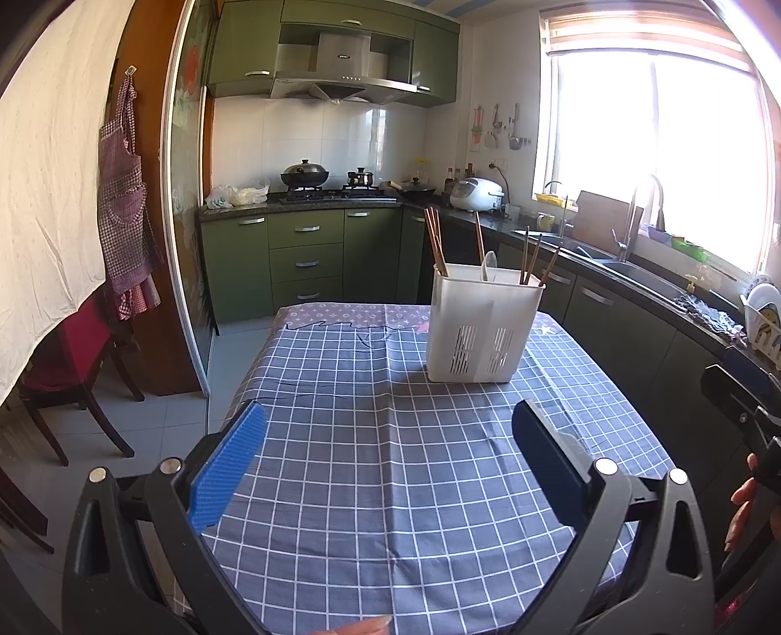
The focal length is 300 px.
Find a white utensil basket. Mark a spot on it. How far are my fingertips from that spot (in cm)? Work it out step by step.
Where the fingertips would meet: at (387, 398), depth: about 13.1 cm
White utensil basket: at (481, 323), depth: about 36.9 cm
Forward = object depth - fingertip depth = 36.9 - 13.1 = 23.8 cm
Right of the fingertips: about 11.9 cm
Down from the fingertips: about -3.1 cm
Distance = sqrt(forward^2 + right^2 + down^2) = sqrt(23.8^2 + 11.9^2 + (-3.1)^2) = 26.8 cm
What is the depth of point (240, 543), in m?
0.188
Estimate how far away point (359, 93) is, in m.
1.654
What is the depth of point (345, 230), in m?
1.787
